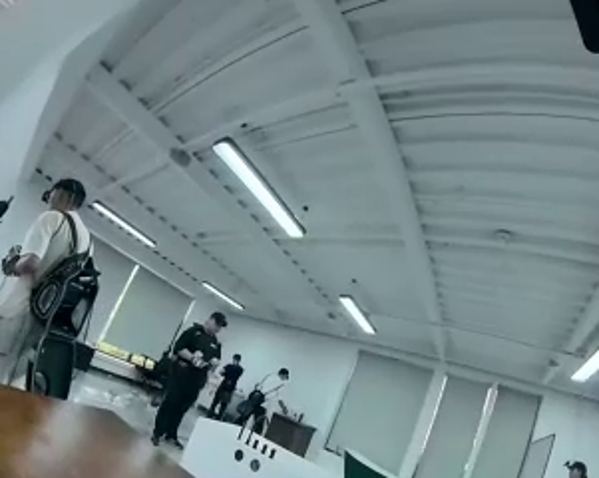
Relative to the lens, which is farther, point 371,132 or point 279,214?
point 279,214

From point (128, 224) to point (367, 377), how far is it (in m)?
4.529

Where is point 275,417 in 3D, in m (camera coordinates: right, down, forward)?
(-0.386, 2.802, 4.179)

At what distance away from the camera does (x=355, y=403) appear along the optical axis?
4.164 metres

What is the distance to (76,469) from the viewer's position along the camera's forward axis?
1.410 feet

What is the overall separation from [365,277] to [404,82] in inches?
100.87

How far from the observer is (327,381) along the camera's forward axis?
14.263 feet

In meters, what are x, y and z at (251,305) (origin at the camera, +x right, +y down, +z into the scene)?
(-0.807, 1.092, 4.946)

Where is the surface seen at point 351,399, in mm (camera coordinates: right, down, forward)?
(851, 2472, 4213)

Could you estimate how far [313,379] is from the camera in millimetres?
4408

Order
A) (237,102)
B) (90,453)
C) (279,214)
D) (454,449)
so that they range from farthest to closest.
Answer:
(454,449) → (279,214) → (237,102) → (90,453)

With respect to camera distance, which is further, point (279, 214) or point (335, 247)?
point (335, 247)

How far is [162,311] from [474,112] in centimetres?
513.7

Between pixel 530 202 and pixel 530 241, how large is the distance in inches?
17.86

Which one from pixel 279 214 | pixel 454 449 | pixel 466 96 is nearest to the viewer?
pixel 466 96

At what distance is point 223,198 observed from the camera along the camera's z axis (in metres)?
3.367

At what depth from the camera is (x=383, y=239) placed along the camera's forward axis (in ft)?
10.414

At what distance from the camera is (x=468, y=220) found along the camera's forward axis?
244.7cm

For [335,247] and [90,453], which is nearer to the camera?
[90,453]

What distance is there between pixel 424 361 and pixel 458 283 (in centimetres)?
177.1

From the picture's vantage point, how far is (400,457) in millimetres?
3477

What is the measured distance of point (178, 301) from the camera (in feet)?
16.807

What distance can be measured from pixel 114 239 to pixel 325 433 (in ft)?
15.765
